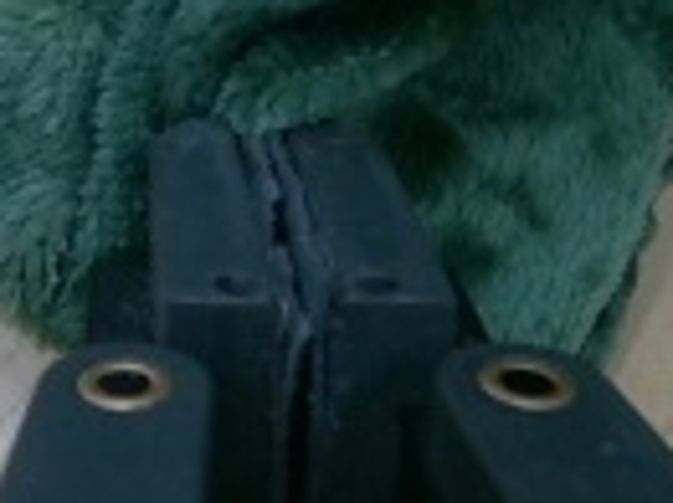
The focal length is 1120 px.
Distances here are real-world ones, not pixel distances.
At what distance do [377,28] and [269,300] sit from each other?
0.112 ft

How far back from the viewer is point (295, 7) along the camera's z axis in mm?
95

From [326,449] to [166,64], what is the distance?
0.04m

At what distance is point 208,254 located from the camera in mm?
83

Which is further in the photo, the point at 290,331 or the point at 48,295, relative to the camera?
the point at 48,295

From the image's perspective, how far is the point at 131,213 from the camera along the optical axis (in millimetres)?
103

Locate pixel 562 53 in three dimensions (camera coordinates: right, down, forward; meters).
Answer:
(0.022, -0.020, 0.116)

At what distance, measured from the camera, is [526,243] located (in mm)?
105

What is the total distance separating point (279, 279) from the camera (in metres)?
0.09

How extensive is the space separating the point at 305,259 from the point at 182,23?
2.7 cm

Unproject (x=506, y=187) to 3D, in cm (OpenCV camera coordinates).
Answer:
(1.5, -0.6, 10.7)

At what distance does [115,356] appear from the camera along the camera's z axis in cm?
7.5

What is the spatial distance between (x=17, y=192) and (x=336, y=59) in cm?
3.2

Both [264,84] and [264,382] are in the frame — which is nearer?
[264,382]

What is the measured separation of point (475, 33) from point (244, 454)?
0.170ft

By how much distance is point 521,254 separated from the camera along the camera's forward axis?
104 mm

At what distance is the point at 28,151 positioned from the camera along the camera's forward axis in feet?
0.33

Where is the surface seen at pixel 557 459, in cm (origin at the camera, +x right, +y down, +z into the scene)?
(1.2, 1.2, 6.9)

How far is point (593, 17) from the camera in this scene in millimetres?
120

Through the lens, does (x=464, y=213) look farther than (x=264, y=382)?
Yes
